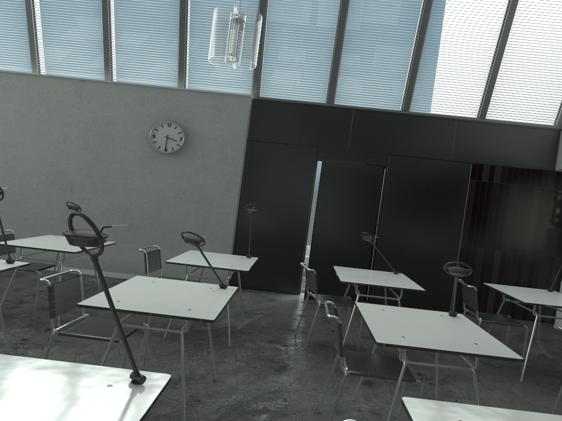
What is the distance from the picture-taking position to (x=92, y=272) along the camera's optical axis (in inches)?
251

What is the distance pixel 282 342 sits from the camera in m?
4.35

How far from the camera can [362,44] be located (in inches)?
241

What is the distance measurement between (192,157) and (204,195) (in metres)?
0.53

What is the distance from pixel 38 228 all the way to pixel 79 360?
3.52 m

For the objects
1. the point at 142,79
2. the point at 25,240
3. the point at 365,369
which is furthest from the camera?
the point at 142,79

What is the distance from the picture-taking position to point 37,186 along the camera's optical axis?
6.35m

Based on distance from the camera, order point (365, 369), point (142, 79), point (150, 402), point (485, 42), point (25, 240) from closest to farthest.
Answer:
point (150, 402) → point (365, 369) → point (25, 240) → point (485, 42) → point (142, 79)

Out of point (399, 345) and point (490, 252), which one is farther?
point (490, 252)

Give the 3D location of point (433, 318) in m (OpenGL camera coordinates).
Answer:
(0.93, -0.66, -2.98)

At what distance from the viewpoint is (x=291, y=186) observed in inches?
254

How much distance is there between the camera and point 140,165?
6.30 metres

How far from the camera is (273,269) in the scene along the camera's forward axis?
6502mm

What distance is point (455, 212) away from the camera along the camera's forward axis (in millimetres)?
6374

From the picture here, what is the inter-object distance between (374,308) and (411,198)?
3602 mm

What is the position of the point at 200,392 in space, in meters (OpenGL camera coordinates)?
(-0.52, -1.17, -3.13)

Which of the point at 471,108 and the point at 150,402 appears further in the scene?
the point at 471,108

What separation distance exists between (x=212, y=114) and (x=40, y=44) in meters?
2.48

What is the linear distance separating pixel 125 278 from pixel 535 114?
574 centimetres

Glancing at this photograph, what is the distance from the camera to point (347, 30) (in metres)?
6.12

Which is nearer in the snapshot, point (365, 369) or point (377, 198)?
point (365, 369)

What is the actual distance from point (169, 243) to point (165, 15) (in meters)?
2.92

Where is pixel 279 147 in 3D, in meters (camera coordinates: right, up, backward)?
(-0.02, 0.83, -6.45)
